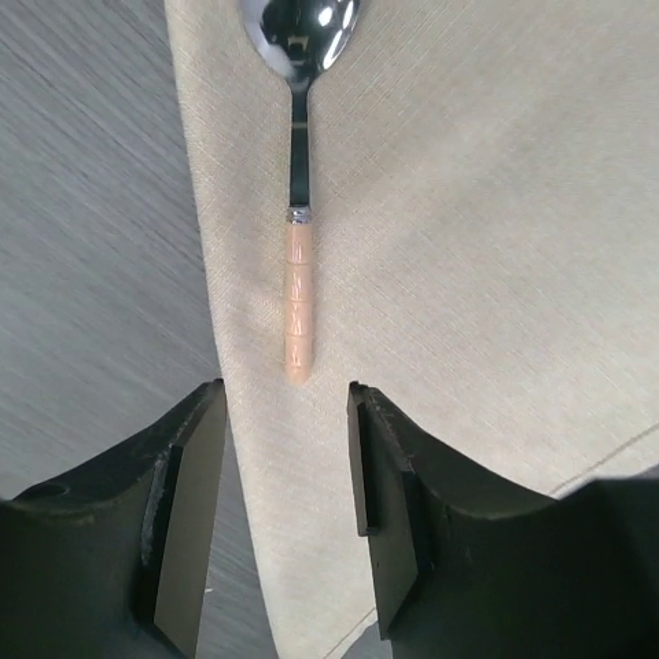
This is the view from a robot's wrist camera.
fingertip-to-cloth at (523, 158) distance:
12.1 centimetres
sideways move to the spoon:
right: 0.3 centimetres
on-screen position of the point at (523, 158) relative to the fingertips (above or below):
above
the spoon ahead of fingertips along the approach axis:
9.3 centimetres
